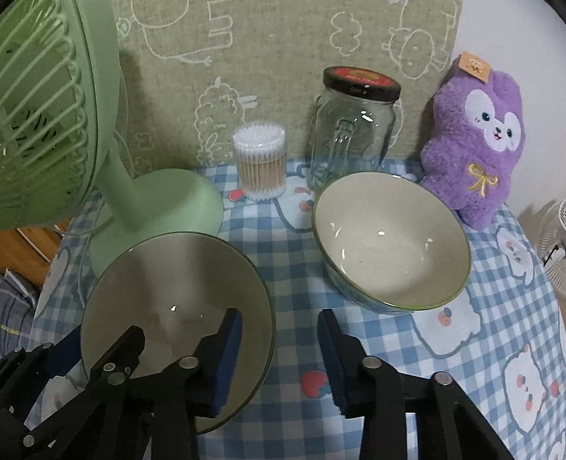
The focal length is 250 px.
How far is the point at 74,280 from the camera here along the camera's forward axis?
0.205m

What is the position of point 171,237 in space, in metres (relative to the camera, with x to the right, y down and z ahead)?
(-0.076, 0.004, 0.154)

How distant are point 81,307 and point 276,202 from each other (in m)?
0.247

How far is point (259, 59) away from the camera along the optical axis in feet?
0.718

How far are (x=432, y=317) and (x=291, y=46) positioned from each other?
0.305 meters

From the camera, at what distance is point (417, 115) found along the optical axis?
0.893ft

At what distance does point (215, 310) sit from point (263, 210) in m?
0.129

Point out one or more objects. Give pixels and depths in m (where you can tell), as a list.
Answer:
- green fan (38, 112)
- shallow bowl (177, 299): 0.164 m
- bench (499, 338)
- cotton swab tub (260, 164): 0.238 m
- glass jar (355, 127)
- purple plush toy (479, 139)

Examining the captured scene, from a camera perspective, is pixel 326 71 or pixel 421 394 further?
pixel 326 71

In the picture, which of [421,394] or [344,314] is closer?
[421,394]

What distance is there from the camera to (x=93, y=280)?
0.206 m

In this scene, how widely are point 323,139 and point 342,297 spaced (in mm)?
140

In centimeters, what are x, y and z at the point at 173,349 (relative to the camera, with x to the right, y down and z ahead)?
(-8.3, 8.8, 15.5)

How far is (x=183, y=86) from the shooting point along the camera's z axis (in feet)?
0.758

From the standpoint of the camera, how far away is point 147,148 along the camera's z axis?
28.5 cm

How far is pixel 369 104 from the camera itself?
0.586 feet

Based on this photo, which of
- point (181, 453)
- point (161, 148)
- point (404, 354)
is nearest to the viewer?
point (181, 453)

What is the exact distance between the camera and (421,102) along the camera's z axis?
257 mm
